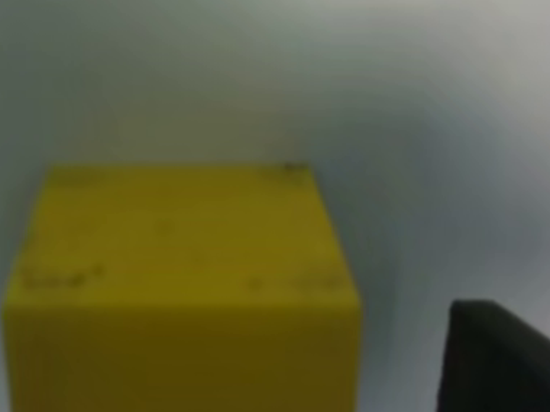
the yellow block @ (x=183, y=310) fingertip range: 2 cm.
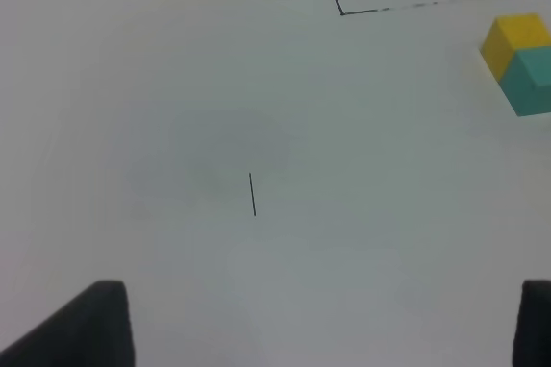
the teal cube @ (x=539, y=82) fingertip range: 39 cm.
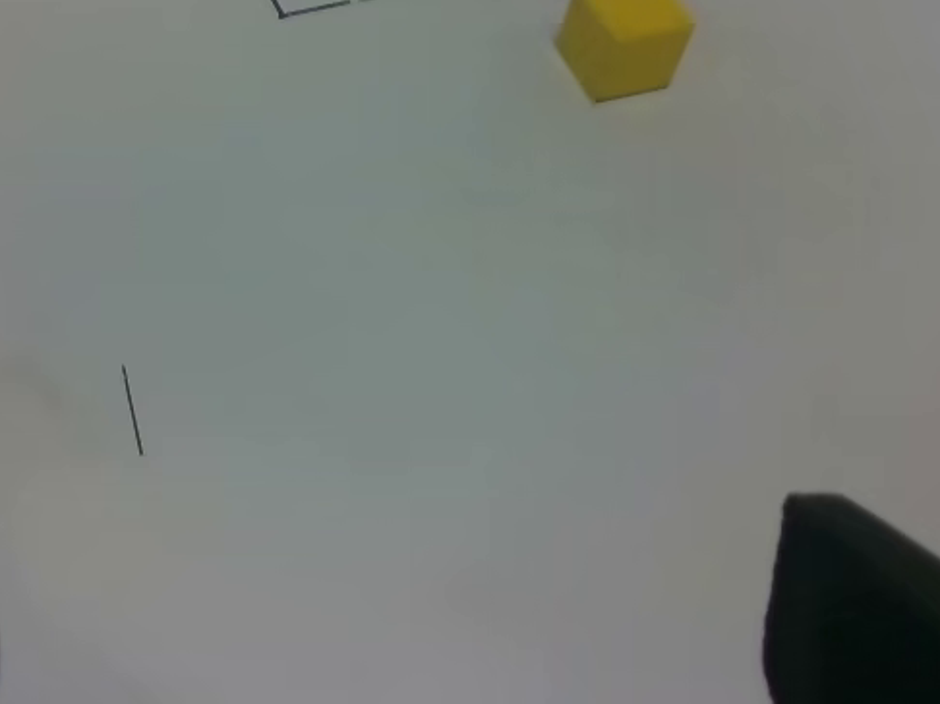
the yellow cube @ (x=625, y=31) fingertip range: 41 cm.
